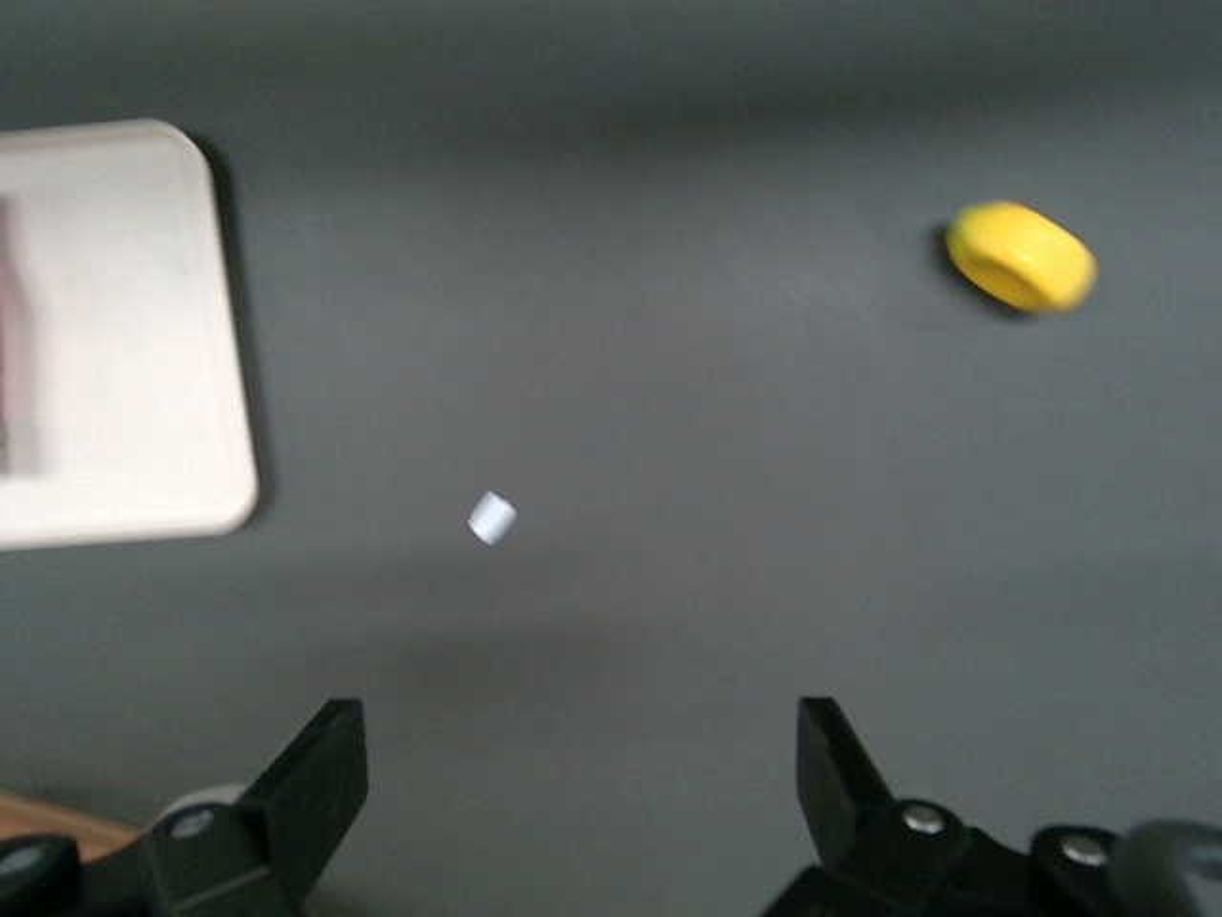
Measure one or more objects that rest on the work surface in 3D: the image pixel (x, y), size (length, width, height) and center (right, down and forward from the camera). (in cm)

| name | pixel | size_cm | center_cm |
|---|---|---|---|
| yellow toy fruit | [1007, 249] | [8.8, 4.6, 5.4] | [24.9, -12.3, 45.2] |

